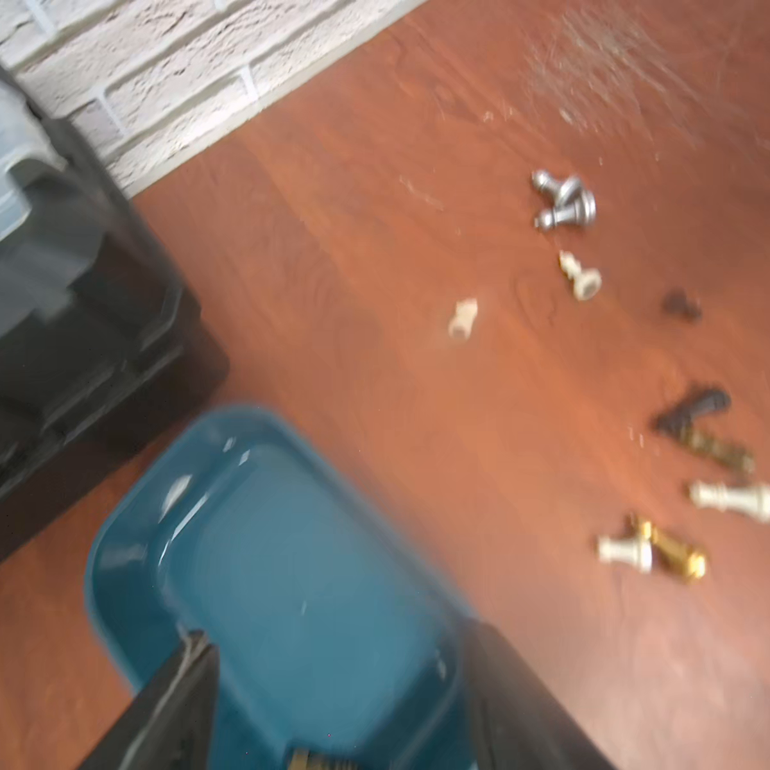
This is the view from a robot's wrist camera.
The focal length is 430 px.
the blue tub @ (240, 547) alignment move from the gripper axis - left 7.9 cm, down 15.3 cm
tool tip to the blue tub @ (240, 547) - 24.6 cm
